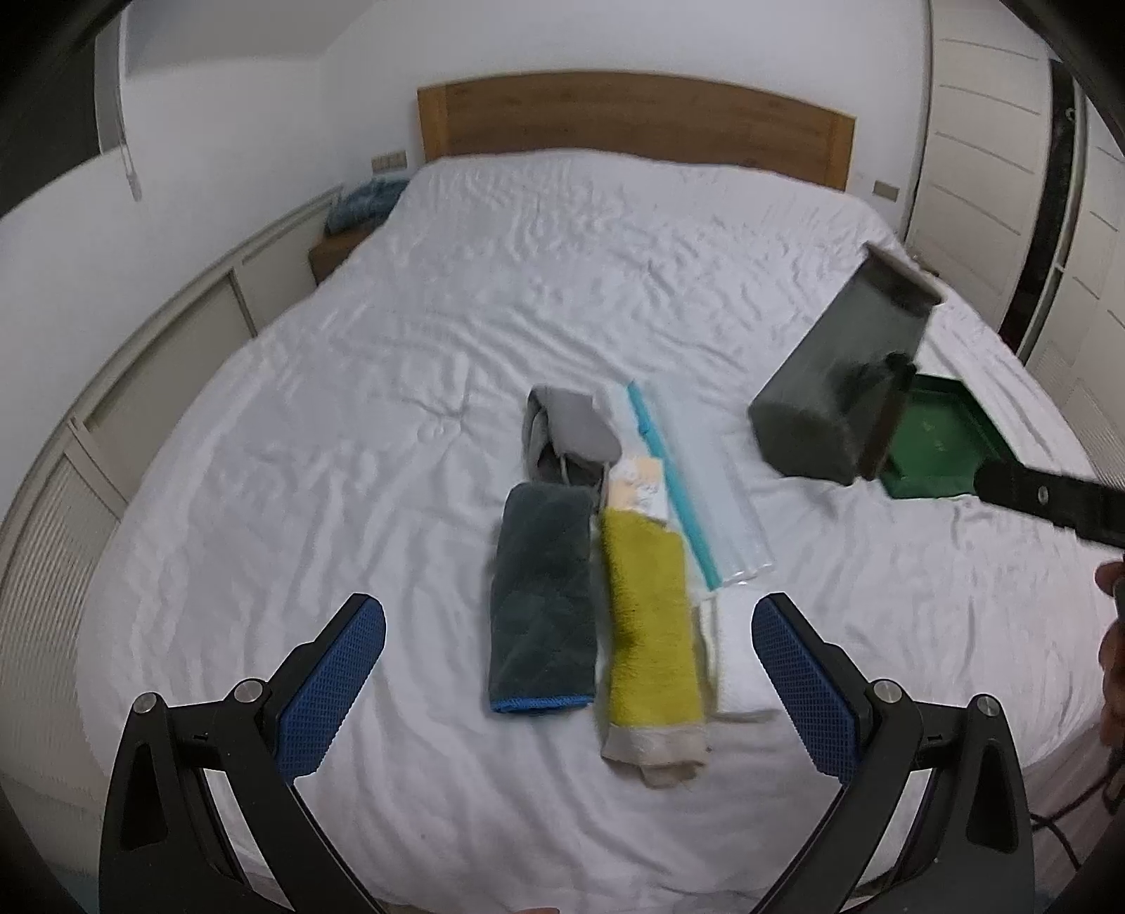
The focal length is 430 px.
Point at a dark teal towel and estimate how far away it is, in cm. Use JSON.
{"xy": [545, 639], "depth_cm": 27.5}
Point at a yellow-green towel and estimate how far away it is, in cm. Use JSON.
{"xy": [658, 734], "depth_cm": 22.7}
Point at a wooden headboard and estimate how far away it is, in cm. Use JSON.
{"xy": [673, 119], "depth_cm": 123.1}
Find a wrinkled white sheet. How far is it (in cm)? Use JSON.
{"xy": [349, 452], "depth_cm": 42.6}
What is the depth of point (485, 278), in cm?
70.3
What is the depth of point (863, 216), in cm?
102.7
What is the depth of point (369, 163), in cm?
143.7
